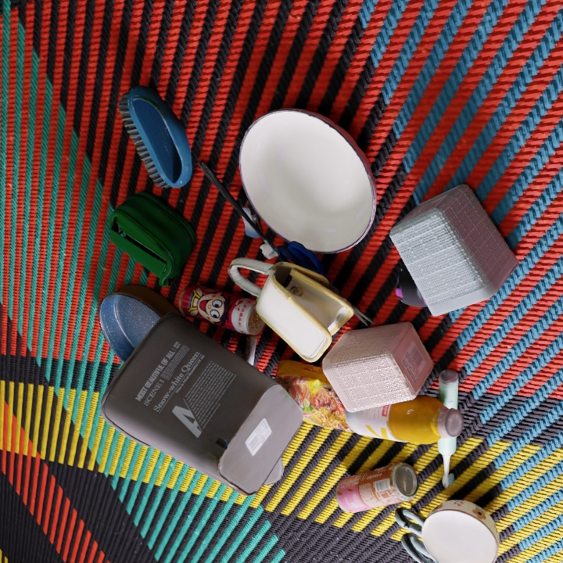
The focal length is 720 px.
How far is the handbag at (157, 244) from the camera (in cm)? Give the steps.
Edges: (114, 208), (182, 269)
True size parallel to the image plane: about 14.0 cm
Size in pixels = sqrt((182 - 114)^2 + (269 - 208)^2) = 91 px
Depth = focal length * true size / size in pixels = 720 * 14.0 / 91 = 110.8 cm
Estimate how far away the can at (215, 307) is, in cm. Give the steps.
Edges: (176, 300), (264, 324)
True size parallel to the image plane: about 14.0 cm
Size in pixels = sqrt((264 - 176)^2 + (324 - 300)^2) = 91 px
Depth = focal length * true size / size in pixels = 720 * 14.0 / 91 = 110.8 cm
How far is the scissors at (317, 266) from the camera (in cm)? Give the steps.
Edges: (277, 248), (372, 321)
True size parallel to the image plane: about 15.9 cm
Size in pixels = sqrt((372 - 277)^2 + (321 - 248)^2) = 120 px
Depth = focal length * true size / size in pixels = 720 * 15.9 / 120 = 95.4 cm
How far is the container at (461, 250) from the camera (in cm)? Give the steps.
Edges: (397, 293), (497, 228)
True size parallel to the image plane: about 13.3 cm
Size in pixels = sqrt((497 - 397)^2 + (293 - 228)^2) = 119 px
Depth = focal length * true size / size in pixels = 720 * 13.3 / 119 = 80.5 cm
